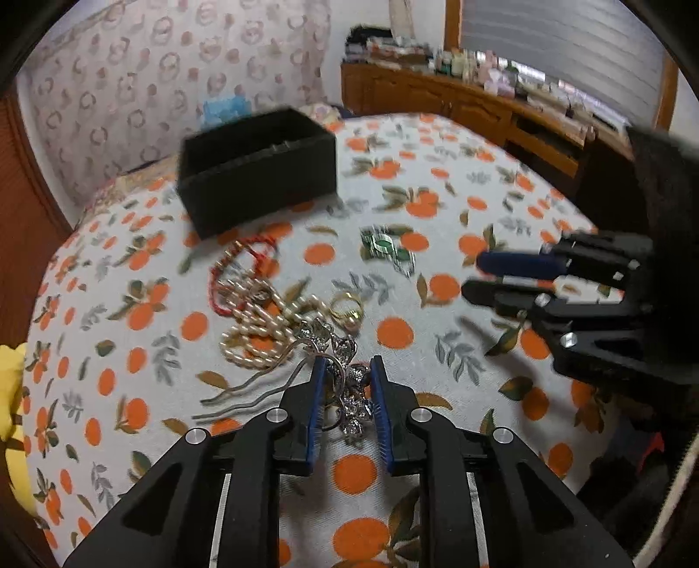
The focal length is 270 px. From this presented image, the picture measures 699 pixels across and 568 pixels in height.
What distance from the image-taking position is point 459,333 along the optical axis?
0.151 metres

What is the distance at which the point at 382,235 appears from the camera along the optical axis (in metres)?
0.197

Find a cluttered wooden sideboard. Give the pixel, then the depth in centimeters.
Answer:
(437, 101), 114.9 centimeters

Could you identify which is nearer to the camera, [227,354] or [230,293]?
[227,354]

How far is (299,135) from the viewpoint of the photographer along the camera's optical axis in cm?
24.9

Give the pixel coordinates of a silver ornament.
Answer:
(350,385)

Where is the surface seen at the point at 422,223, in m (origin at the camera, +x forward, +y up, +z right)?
(0.206, 0.059, 0.059)

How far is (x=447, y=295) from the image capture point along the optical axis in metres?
0.167

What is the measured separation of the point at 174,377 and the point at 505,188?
13.82 inches

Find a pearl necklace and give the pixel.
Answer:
[258, 323]

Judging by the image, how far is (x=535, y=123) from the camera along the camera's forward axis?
2.707 ft

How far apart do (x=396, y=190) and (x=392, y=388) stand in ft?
0.629

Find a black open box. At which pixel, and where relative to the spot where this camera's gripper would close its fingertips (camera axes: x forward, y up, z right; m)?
[258, 175], offset (0.047, 0.126, -0.067)

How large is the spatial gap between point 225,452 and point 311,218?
0.181m

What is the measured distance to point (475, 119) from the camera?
1.028 m

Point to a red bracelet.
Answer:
(245, 258)

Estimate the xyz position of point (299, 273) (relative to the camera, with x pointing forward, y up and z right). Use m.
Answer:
(0.176, 0.016, -0.033)

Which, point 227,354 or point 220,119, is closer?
point 227,354

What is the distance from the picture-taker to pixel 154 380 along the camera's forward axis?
13.0cm

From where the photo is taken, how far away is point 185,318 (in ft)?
0.511

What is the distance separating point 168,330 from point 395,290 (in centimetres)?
15.4

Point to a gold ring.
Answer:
(347, 306)
